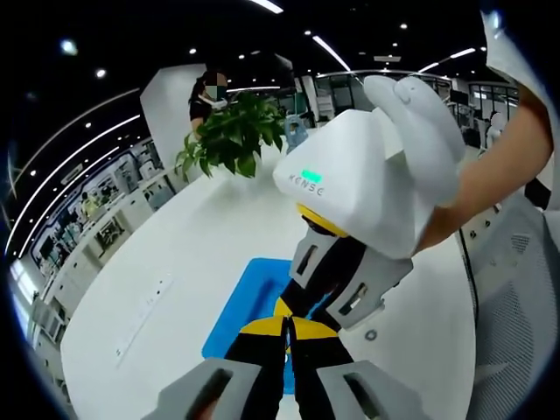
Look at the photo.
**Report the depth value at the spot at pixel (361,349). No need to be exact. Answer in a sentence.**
It's about 0.18 m away.

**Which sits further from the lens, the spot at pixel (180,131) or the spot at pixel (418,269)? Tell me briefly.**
The spot at pixel (180,131), by depth.

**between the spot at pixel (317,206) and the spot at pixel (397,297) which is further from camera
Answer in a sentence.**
The spot at pixel (397,297) is the more distant one.

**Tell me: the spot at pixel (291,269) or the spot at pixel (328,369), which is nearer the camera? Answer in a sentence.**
The spot at pixel (328,369) sits closer.

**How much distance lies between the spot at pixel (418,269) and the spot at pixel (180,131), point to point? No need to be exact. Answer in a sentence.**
I get 3.15 m.

